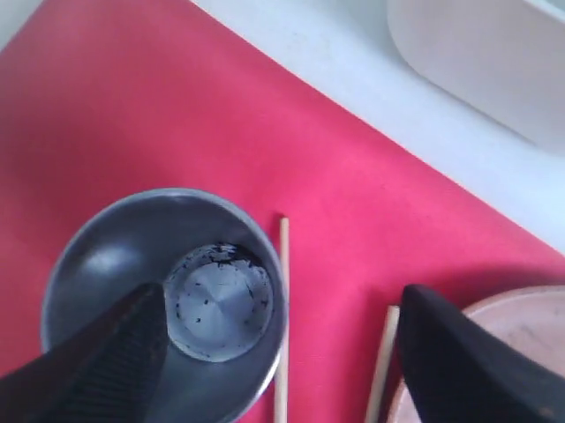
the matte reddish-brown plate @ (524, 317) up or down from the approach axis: down
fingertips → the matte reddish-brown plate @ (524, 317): 0.125 m
